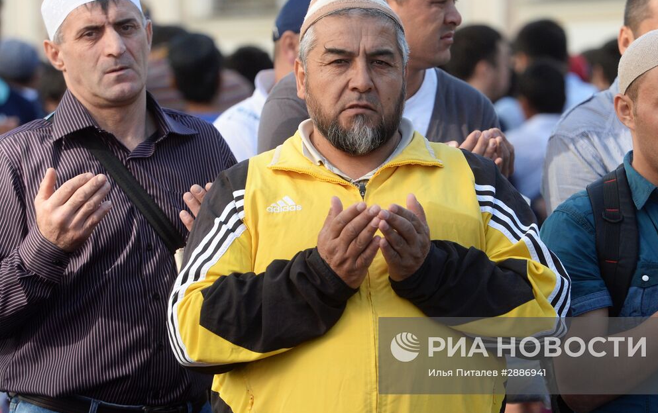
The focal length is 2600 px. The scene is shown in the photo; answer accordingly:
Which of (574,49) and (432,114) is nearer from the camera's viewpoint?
(432,114)

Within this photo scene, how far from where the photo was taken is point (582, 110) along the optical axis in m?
8.91

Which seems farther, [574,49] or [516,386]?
[574,49]

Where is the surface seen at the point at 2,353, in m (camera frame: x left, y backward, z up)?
(0.93, -7.46, -0.42)

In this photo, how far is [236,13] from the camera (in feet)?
119

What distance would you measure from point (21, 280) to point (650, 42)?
1.91m

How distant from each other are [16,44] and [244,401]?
1227cm

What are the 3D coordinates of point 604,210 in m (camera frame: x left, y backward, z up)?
(-0.77, -7.23, -0.01)

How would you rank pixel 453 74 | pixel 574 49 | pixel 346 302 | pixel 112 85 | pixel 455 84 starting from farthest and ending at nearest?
pixel 574 49, pixel 453 74, pixel 455 84, pixel 112 85, pixel 346 302

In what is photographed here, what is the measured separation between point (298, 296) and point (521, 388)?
342 cm

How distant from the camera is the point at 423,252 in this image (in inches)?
240

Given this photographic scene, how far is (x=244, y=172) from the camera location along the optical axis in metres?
6.72

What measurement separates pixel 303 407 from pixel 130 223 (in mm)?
1356

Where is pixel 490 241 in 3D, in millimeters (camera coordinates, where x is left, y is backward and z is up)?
(-414, -6647, -89)

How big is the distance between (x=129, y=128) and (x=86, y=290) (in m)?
0.69

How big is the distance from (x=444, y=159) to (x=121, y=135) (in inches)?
54.1

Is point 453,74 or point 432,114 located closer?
point 432,114

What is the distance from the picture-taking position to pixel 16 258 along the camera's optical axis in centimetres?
709

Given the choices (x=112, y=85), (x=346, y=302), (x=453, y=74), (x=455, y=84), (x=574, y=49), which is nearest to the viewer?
(x=346, y=302)

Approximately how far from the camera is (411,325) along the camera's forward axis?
6.37 m

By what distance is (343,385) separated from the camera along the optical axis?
625cm

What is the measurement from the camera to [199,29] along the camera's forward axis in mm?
35762

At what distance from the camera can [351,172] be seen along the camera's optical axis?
6.71m
